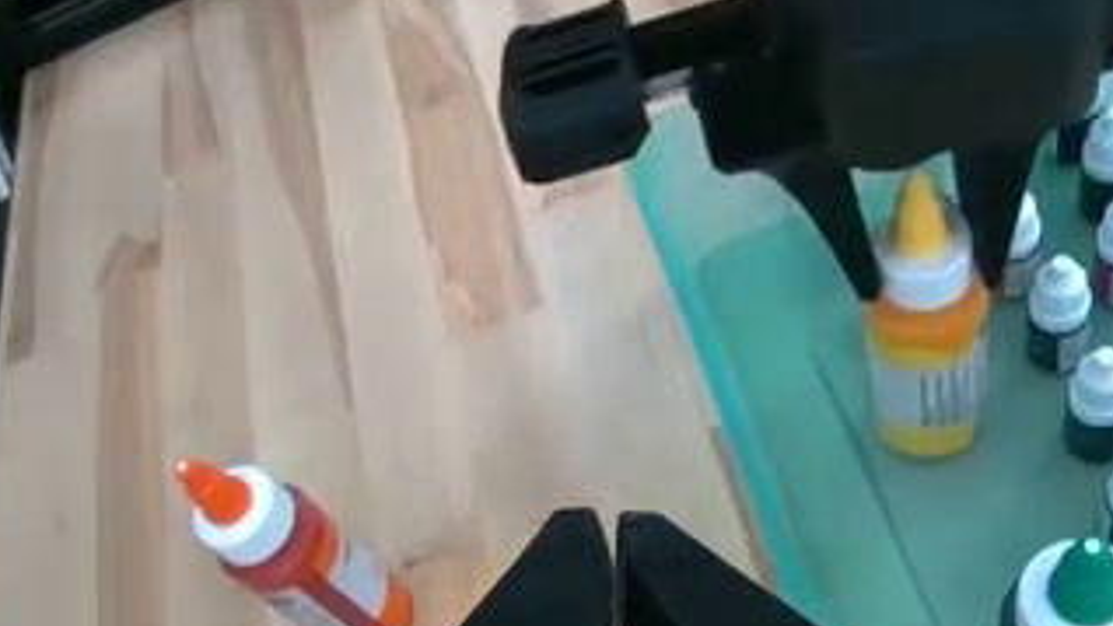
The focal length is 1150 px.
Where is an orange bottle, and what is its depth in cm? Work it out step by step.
Pixel: (264, 526)
Edges: (256, 588), (325, 514)
Apparent span = sqrt((325 - 256)^2 + (588 - 514)^2) = 101 px
True span: about 3.1 cm
Distance from the camera = focal length * true span / apparent span = 1150 * 3.1 / 101 = 35.3 cm
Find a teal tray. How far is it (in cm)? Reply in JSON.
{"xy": [894, 536], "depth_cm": 36.5}
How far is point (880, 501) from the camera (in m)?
0.373
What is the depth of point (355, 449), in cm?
46.0
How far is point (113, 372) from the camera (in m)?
0.532
